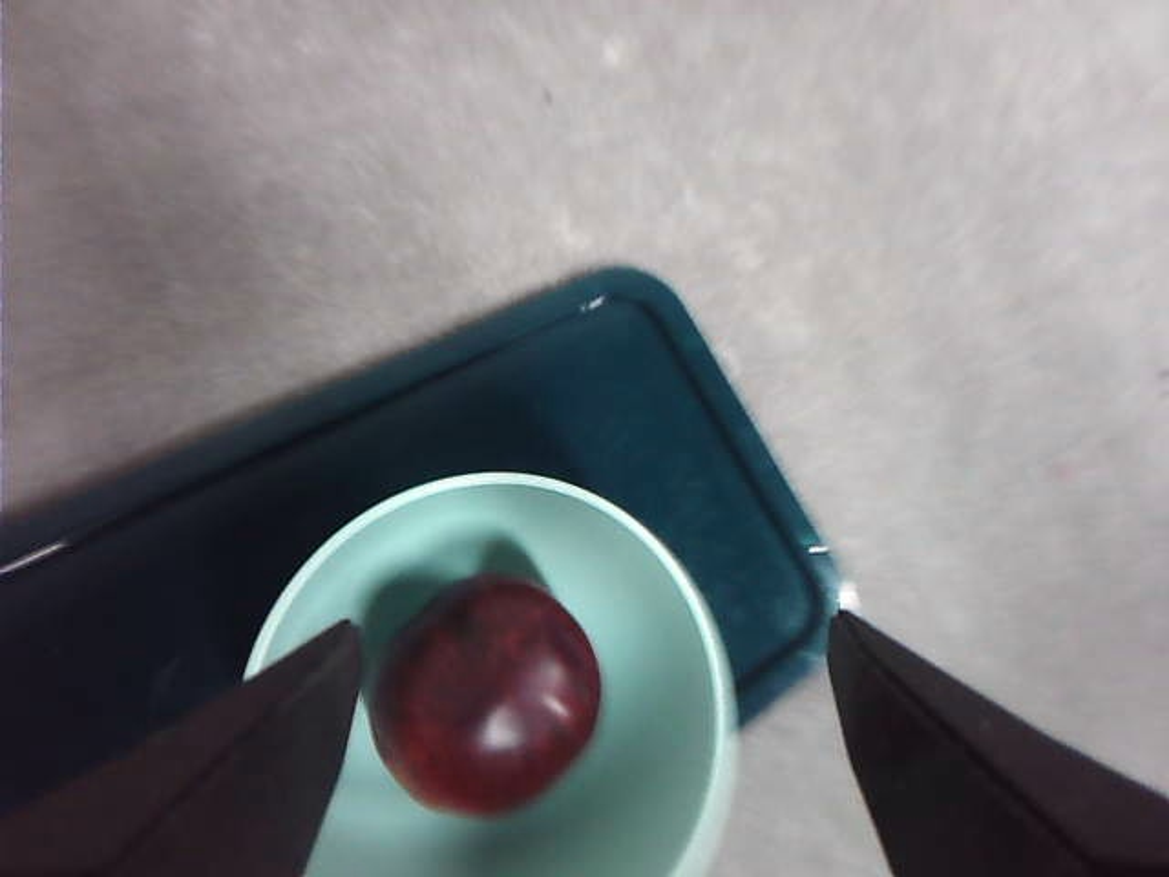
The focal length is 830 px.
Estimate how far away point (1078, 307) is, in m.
0.400
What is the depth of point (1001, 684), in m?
0.326
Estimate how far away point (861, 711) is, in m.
0.108
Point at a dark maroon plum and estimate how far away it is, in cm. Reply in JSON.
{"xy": [486, 693], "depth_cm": 21.3}
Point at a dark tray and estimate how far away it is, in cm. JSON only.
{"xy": [638, 401], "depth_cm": 30.3}
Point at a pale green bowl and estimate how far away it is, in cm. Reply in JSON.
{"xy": [678, 603], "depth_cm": 23.0}
